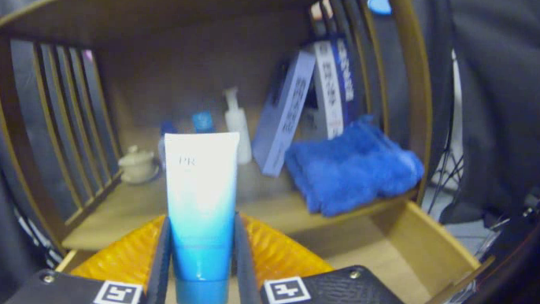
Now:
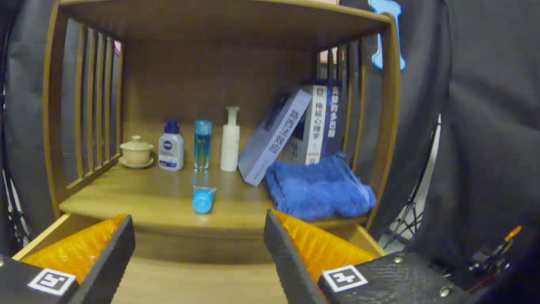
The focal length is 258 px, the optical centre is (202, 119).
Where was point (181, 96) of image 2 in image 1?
[171, 91]
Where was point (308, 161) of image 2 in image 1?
[331, 133]
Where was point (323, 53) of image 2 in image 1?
[314, 8]
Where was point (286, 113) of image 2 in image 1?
[291, 82]
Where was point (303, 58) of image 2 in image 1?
[294, 18]
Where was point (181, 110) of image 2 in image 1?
[175, 107]
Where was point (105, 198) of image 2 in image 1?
[112, 224]
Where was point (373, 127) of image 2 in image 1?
[390, 81]
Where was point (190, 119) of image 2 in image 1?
[186, 115]
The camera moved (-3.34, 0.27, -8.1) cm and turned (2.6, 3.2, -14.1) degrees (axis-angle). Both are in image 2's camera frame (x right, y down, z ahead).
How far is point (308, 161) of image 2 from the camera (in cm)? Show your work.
Same point in image 1: (331, 133)
Lens distortion: too large to triangulate
Estimated depth ≈ 51.6 cm
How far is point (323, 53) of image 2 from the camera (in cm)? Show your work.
Same point in image 1: (314, 8)
Lens distortion: too large to triangulate
Estimated depth ≈ 62.5 cm
